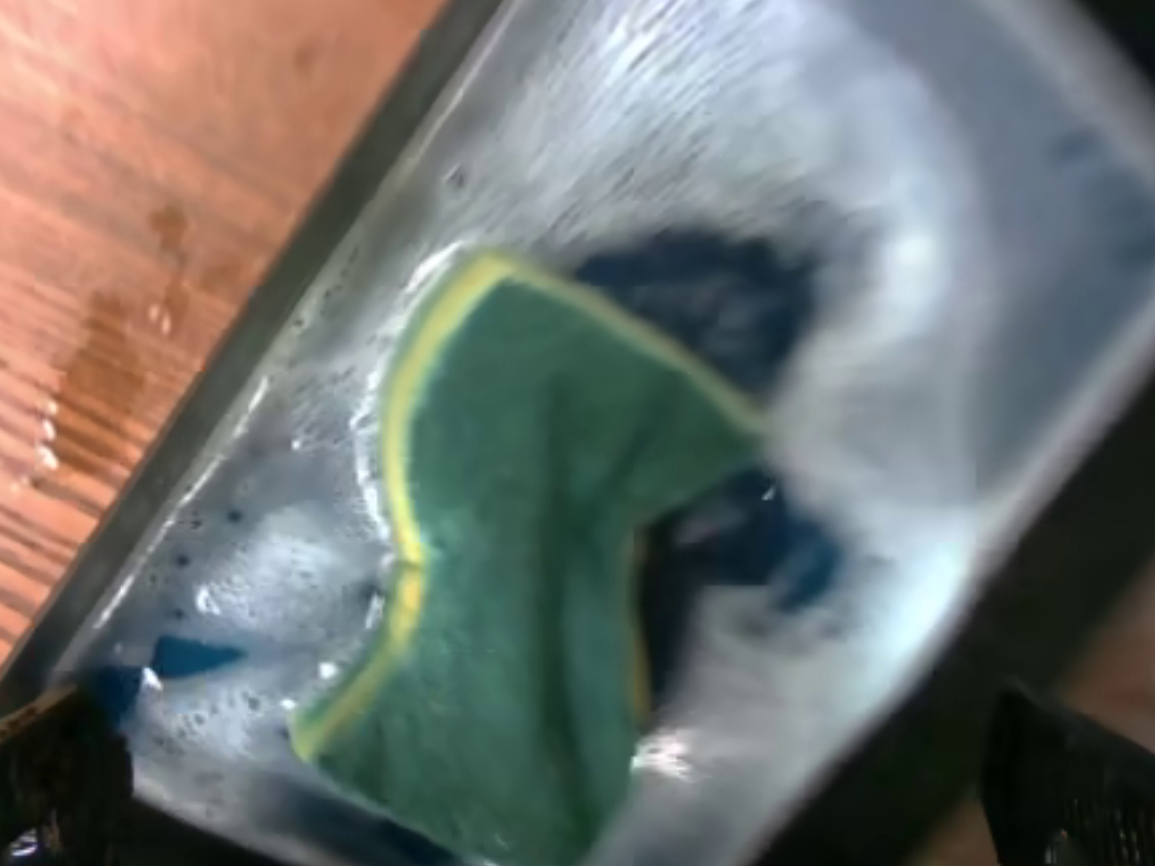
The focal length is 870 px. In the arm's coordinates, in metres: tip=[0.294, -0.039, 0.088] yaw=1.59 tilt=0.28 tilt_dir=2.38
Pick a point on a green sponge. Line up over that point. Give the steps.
Green sponge: at (562, 426)
Going straight down, the gripper lands at: (470, 514)
Gap right in the image ≈ 0.016 m
Gap up in the image ≈ 0.017 m
Image right, in the arm's axes = (cos(yaw), sin(yaw)) = (cos(1.59), sin(1.59)) = (-0.019, 1.000)
Image up, in the arm's axes = (-sin(yaw), cos(yaw)) = (-1.000, -0.019)
Move = gap right × image right + gap up × image up = 0.016 × (-0.019, 1.000) + 0.017 × (-1.000, -0.019) = (-0.017, 0.016) m
Goal = tip + move = (0.294, -0.039) + (-0.017, 0.016) = (0.277, -0.023) m
Length of the move = √((-0.017)² + 0.016²) = 0.023 m
Lined up already (within 0.02 m)? 0.023 ≥ 0.02, so no
